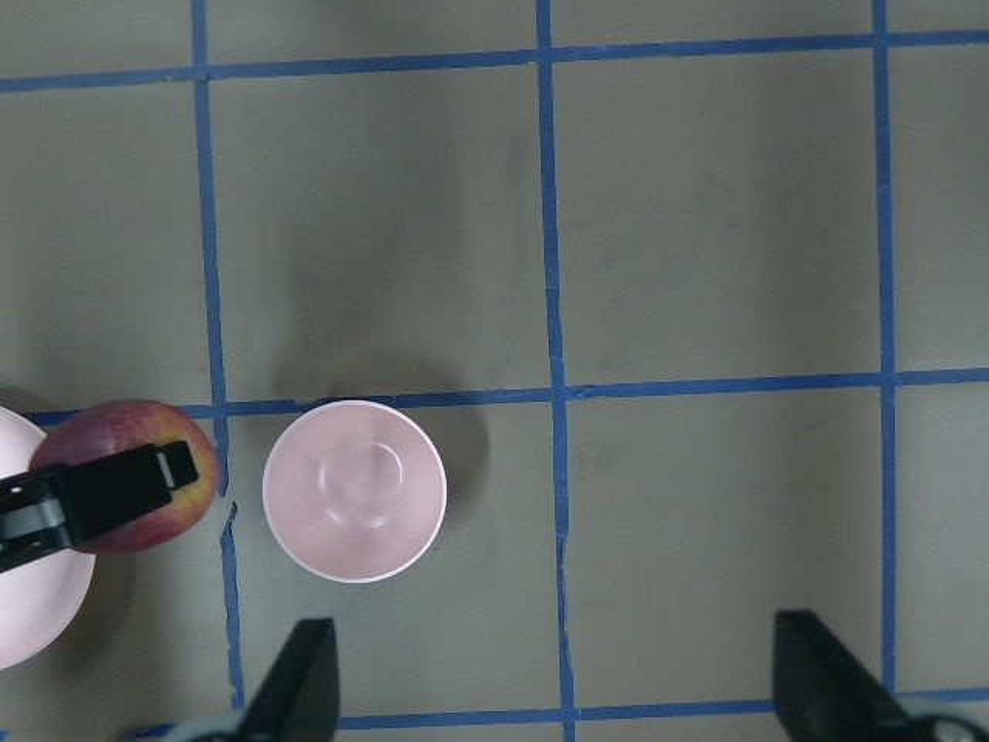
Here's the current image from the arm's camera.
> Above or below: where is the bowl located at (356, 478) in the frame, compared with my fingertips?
Above
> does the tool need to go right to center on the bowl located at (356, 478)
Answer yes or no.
No
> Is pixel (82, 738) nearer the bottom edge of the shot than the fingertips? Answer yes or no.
Yes
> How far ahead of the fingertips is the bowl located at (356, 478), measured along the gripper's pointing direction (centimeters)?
35.2
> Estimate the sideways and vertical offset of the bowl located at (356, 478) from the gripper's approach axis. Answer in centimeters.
11.7 to the left; 5.5 down
